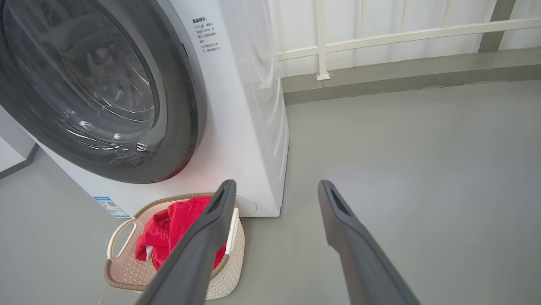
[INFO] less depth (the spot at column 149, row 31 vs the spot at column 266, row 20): The spot at column 149, row 31
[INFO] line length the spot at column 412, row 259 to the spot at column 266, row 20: 70.3 cm
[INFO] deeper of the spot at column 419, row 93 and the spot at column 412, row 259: The spot at column 419, row 93
